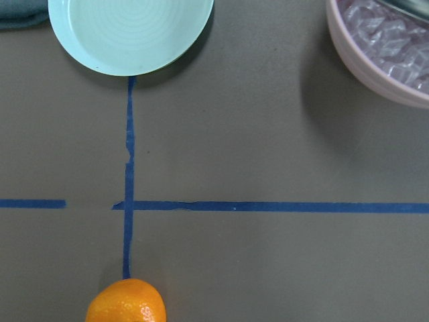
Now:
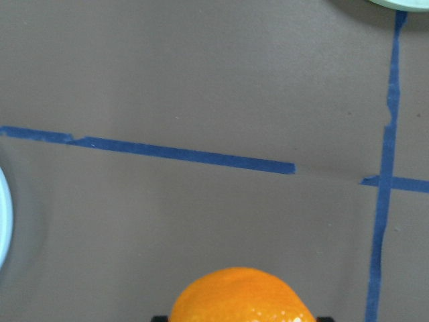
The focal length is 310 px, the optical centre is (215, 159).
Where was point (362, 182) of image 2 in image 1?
[113, 208]
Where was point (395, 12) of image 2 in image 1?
[128, 77]
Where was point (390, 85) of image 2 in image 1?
[127, 132]
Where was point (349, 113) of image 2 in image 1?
[100, 157]
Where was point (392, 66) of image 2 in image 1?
[128, 117]
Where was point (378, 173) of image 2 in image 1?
[123, 199]
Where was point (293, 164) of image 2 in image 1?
[64, 200]
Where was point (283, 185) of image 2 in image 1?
[58, 217]
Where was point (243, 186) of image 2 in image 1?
[30, 221]
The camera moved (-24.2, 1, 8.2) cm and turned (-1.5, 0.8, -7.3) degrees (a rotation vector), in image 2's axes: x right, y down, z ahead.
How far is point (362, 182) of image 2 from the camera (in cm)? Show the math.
Same point in image 1: (113, 208)
Lens distortion: small
With the camera's turn undone = (113, 208) rotated by (1.5, -0.8, 7.3) degrees = (104, 186)
Shift in x = 104 - 362 = -258 px
Pixels from centre = 104 - 215 = -111 px
Depth = (focal length × move right - pixels from centre × move ahead) / shift = (310 × (-24.2) - (-111) × 8.2) / (-258) = (-7502 - (-910.2)) / (-258) = -6591.8 / (-258) = 25.5 cm
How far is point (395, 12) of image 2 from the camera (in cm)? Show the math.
Same point in image 1: (128, 77)
Lens distortion: small
With the camera's turn undone = (128, 77) rotated by (1.5, -0.8, 7.3) degrees = (134, 57)
Shift in x = 134 - 395 = -261 px
Pixels from centre = 134 - 215 = -81 px
Depth = (focal length × move right - pixels from centre × move ahead) / shift = (310 × (-24.2) - (-81) × 8.2) / (-261) = (-7502 - (-664.2)) / (-261) = -6837.8 / (-261) = 26.2 cm
